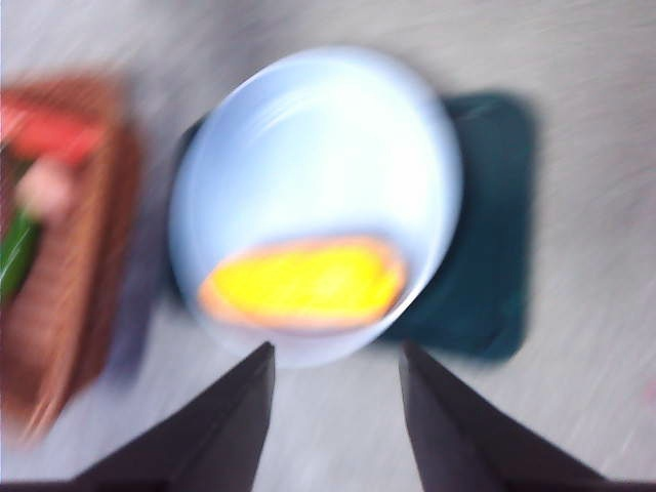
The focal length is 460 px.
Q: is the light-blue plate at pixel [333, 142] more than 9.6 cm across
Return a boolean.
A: true
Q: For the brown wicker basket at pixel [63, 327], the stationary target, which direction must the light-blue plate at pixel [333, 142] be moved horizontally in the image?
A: left
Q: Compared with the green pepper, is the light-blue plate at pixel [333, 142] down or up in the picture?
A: up
